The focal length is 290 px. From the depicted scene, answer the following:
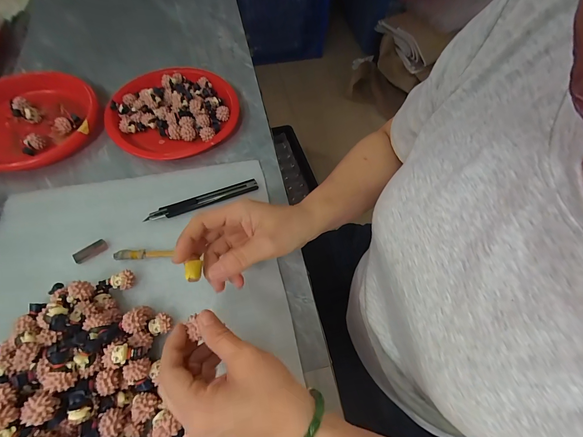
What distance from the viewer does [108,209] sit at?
34.7cm

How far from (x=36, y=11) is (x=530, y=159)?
2.720ft

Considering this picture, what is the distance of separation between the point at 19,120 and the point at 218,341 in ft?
1.46

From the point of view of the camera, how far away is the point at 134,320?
263 mm

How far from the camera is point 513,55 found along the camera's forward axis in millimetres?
195

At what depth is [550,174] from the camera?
0.503 feet

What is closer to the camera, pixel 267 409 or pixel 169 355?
pixel 267 409

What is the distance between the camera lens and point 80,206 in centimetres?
34.5

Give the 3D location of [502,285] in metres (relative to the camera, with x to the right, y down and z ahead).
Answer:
(0.130, 0.041, 0.177)

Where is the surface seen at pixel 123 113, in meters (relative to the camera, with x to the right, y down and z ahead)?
(-0.237, -0.149, 0.406)

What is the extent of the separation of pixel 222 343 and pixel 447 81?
0.28 metres

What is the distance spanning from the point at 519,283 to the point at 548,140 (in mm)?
82

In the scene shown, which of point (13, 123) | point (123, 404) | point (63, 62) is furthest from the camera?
point (63, 62)

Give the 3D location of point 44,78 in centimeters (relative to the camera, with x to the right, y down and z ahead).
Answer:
(-37.2, -21.1, 43.2)

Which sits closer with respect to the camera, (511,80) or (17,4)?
(511,80)

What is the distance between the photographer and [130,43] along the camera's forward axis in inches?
20.02

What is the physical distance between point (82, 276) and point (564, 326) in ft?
1.33

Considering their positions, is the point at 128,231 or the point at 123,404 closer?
the point at 123,404

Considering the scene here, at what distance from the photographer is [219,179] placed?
374 mm

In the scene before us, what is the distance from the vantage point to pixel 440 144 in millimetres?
231

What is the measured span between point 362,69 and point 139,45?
1463mm

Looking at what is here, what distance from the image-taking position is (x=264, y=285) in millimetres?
320

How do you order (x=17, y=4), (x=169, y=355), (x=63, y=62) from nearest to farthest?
(x=169, y=355) → (x=63, y=62) → (x=17, y=4)
